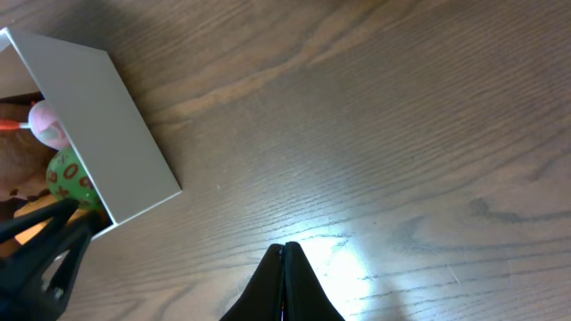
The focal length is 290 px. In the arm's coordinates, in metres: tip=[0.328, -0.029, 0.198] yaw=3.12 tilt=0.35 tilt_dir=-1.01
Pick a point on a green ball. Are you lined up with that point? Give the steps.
Green ball: at (70, 185)
Where the gripper would land: (323, 165)
Error right in the picture ≈ -0.225 m
Error up in the picture ≈ -0.015 m
Picture right, in the arm's axes = (cos(yaw), sin(yaw)) = (cos(3.12), sin(3.12)) = (-1.000, 0.022)
Picture up, in the arm's axes = (-sin(yaw), cos(yaw)) = (-0.022, -1.000)
Move = error right · picture right + error up · picture up = -0.225 · (-1.000, 0.022) + (-0.015) · (-0.022, -1.000) = (0.225, 0.010) m
Target = tip + move = (0.328, -0.029) + (0.225, 0.010) = (0.553, -0.019) m
Length of the move = √(0.225² + 0.010²) = 0.225 m
Lined up (within 0.02 m)? 0.225 ≥ 0.02, so no
